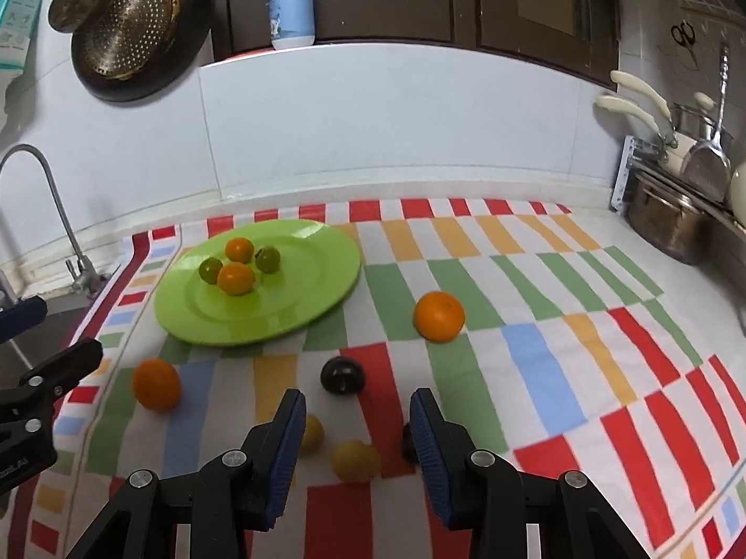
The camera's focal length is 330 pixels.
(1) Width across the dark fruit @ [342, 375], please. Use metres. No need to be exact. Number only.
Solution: 0.03
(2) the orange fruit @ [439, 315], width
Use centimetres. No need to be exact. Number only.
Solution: 4
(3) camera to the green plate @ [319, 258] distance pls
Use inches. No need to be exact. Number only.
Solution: 13
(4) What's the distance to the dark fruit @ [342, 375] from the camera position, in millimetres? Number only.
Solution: 208
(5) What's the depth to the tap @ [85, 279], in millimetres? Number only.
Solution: 341
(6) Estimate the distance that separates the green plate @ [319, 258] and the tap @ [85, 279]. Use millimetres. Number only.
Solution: 350
